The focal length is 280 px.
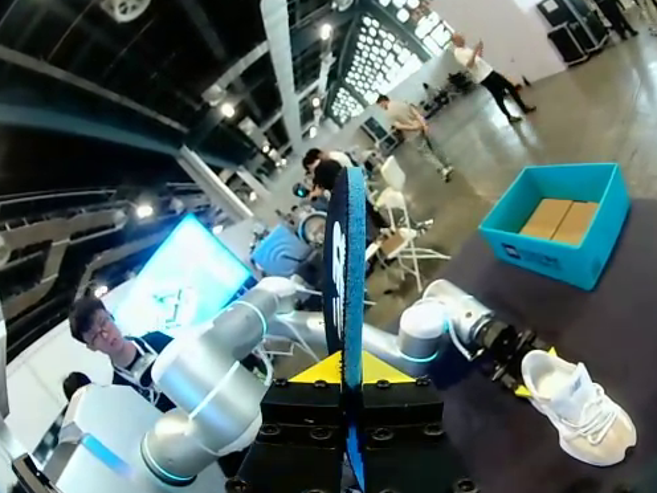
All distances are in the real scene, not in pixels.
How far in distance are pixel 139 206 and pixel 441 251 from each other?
6.370m

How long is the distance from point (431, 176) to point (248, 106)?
4974 millimetres

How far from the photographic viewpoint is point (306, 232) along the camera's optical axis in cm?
336.3

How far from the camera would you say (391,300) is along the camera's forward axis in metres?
2.687

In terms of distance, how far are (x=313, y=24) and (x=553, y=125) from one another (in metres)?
5.503

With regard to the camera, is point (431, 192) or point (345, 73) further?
point (345, 73)

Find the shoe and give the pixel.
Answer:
(580,408)

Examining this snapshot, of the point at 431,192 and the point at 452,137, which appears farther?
the point at 452,137

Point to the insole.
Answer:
(345, 229)

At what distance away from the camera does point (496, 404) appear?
43.8 cm

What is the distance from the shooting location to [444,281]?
66.9cm

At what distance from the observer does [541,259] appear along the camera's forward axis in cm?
53.0

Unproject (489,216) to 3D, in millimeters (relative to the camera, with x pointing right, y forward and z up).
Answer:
(477, 730, 91)

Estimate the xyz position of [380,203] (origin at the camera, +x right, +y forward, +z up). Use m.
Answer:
(0.563, 2.966, 0.469)

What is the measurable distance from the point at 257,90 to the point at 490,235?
23.190 feet

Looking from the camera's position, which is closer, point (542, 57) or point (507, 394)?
point (507, 394)

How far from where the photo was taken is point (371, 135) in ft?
22.190

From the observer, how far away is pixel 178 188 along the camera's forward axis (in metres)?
6.247

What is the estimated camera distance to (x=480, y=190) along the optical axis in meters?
2.849
